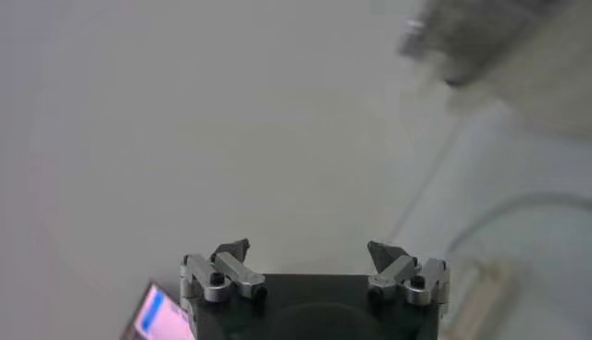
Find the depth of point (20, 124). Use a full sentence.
From the viewpoint of this photo, point (20, 124) is 28.3 inches away.

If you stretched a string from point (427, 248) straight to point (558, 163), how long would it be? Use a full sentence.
Measured point to point, point (427, 248) and point (558, 163) are 9.6 inches apart.

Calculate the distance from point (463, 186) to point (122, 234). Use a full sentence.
The distance of point (463, 186) from point (122, 234) is about 30.0 inches.

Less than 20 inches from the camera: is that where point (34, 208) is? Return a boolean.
False

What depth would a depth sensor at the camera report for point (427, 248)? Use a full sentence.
Point (427, 248) is at a depth of 21.0 inches.

